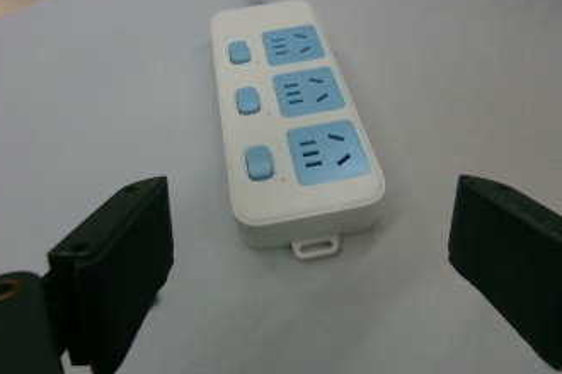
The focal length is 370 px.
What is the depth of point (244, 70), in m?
0.217
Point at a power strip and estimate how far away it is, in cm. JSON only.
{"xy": [297, 119], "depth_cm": 19.1}
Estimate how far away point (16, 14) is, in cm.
32.1
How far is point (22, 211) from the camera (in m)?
0.202
